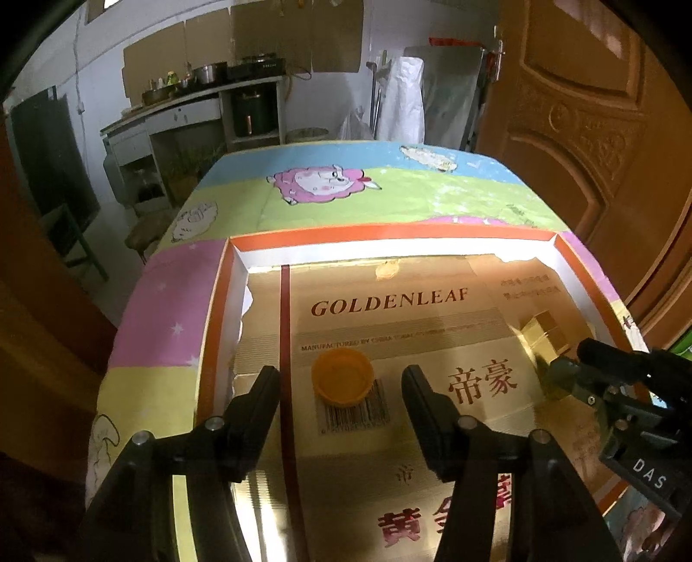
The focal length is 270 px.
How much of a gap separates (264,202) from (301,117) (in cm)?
173.0

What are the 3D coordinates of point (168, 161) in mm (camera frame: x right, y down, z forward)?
(-1133, -911, 1272)

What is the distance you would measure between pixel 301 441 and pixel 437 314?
0.11m

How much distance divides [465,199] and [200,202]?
323mm

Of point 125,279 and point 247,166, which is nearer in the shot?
point 247,166

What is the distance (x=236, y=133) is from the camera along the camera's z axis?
1.25 meters

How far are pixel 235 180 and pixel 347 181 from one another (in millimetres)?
149

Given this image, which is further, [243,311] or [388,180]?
[388,180]

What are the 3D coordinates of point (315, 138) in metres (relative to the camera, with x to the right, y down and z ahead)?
(-0.176, -1.058, 1.475)

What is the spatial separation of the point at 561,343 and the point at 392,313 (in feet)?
0.39

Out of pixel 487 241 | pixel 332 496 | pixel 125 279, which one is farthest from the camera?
pixel 125 279

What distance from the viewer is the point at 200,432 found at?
0.07 meters

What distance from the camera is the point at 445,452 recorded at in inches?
2.64

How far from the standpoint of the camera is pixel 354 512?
0.10m

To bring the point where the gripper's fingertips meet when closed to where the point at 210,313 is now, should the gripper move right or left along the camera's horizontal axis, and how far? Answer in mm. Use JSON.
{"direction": "left", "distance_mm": 70}

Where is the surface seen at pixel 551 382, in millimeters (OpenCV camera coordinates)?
(131, 51, 123)

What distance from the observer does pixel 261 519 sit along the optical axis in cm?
8.9

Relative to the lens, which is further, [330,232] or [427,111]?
[427,111]

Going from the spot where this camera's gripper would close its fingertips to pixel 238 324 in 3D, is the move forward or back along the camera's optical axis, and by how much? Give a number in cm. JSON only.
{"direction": "forward", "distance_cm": 3.0}

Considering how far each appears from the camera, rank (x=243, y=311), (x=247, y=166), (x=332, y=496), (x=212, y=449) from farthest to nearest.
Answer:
1. (x=247, y=166)
2. (x=243, y=311)
3. (x=332, y=496)
4. (x=212, y=449)

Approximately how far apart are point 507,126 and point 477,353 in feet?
3.05

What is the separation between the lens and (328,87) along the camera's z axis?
1387 millimetres

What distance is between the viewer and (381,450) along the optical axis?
11.3 centimetres

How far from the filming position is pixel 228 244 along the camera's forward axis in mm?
165

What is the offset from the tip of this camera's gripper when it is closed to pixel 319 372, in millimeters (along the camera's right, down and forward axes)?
(-11, 0, -2)

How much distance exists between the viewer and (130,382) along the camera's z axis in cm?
12.8

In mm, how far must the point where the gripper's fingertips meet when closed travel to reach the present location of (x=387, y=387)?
26
